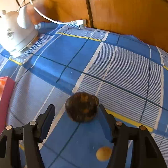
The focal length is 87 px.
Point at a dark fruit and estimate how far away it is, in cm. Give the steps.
Position in the image: (82, 106)
Endpoints: (75, 121), (86, 92)
Apparent size = √((86 - 75)² + (121 - 92)²) = 31 px
Actual size ≈ 4.5 cm
Depth = focal length · actual size / apparent size = 87 · 4.5 / 31 = 12.6 cm
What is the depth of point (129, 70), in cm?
15.2
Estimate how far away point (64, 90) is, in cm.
16.2
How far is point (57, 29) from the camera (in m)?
0.29
